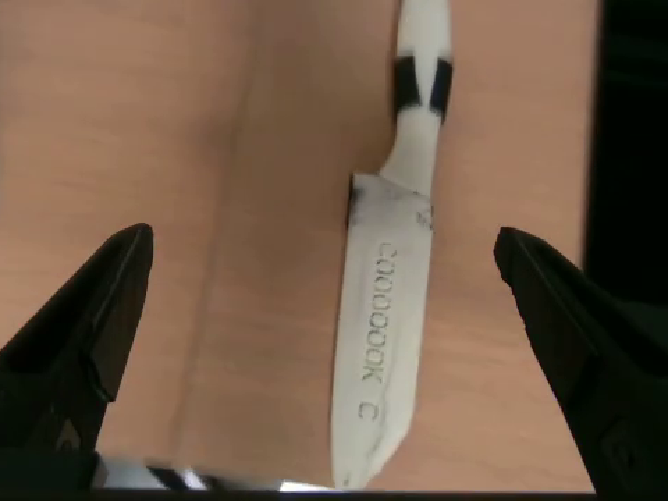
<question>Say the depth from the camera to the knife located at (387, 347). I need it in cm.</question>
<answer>23.4 centimeters.</answer>
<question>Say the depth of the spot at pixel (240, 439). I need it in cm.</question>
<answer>23.3 centimeters.</answer>
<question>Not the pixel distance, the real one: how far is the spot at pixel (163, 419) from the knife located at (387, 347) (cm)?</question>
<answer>12.3 centimeters.</answer>
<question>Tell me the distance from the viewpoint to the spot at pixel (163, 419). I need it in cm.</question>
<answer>23.0 centimeters.</answer>
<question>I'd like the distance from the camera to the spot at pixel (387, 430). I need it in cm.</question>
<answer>22.7 centimeters.</answer>
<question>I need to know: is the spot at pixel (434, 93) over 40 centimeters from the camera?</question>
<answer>No.</answer>
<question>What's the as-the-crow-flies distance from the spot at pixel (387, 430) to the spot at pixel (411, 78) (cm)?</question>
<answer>19.0 centimeters.</answer>
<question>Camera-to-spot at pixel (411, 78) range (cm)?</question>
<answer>26.0 centimeters.</answer>
